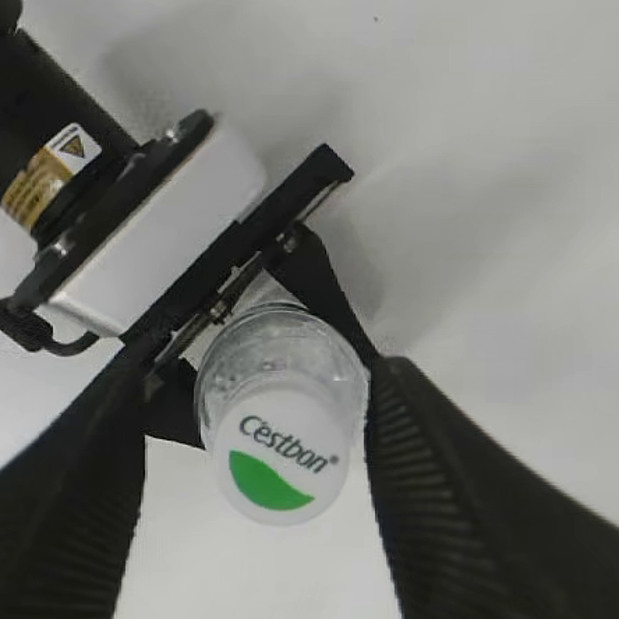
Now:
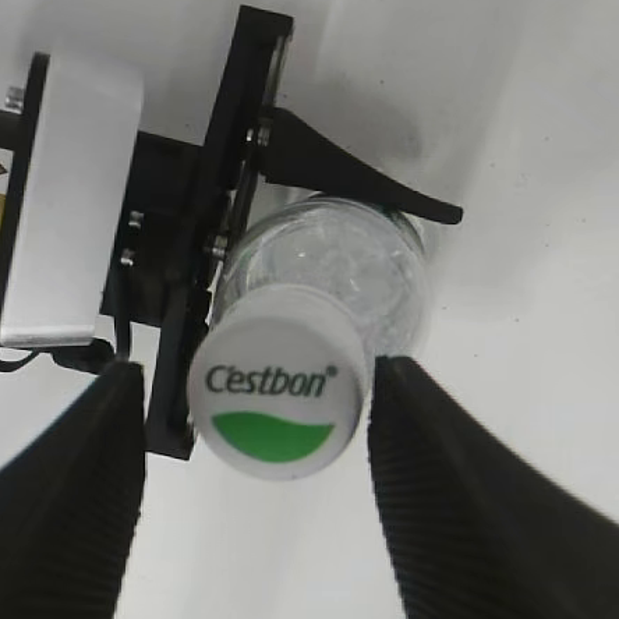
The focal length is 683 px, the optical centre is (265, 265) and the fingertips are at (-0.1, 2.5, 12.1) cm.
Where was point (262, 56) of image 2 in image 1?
[316, 186]
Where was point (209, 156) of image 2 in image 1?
[240, 236]
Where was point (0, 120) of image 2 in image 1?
[97, 112]
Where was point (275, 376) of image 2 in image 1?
[293, 444]
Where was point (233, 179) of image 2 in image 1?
[243, 260]
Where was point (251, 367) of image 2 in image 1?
[278, 429]
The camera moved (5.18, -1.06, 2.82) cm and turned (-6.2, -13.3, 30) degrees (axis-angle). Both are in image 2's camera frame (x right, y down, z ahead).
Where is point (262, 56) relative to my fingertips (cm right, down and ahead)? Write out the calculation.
Match in image 1: (316, 186)
Lens distortion: small
Corrected for the turn = (316, 186) rotated by (6.2, 13.3, -30) degrees = (407, 50)
Parallax in x = 407 - 262 = 145 px
Pixels from centre = 407 - 265 = 142 px
Depth = (focal length × move right - pixels from centre × move ahead) / parallax = (683 × 5.18 - 142 × 2.82) / 145 = (3537.94 - 400.44) / 145 = 3137.5 / 145 = 21.6 cm
Right of the camera = (x - centre x) × depth / focal length = (262 - 265) × 21.6 / 683 = -0.1 cm
Down from the camera = (y - centre y) × depth / focal length = (56 - 265) × 21.6 / 683 = -6.6 cm
Offset = (right, down, depth) - fingertips = (-0.1, -6.6, 21.6) - (-0.1, 2.5, 12.1) = (0.0, -9.1, 9.5) cm
Between the fingers? no
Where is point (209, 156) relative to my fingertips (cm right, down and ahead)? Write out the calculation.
Match in image 1: (240, 236)
Lens distortion: small
Corrected for the turn = (240, 236) rotated by (6.2, 13.3, -30) degrees = (363, 139)
Parallax in x = 363 - 209 = 154 px
Pixels from centre = 363 - 265 = 98 px
Depth = (focal length × move right - pixels from centre × move ahead) / parallax = (683 × 5.18 - 98 × 2.82) / 154 = (3537.94 - 276.36) / 154 = 3261.58 / 154 = 21.2 cm
Right of the camera = (x - centre x) × depth / focal length = (209 - 265) × 21.2 / 683 = -1.7 cm
Down from the camera = (y - centre y) × depth / focal length = (156 - 265) × 21.2 / 683 = -3.4 cm
Offset = (right, down, depth) - fingertips = (-1.7, -3.4, 21.2) - (-0.1, 2.5, 12.1) = (-1.6, -5.9, 9.1) cm
Between the fingers? no
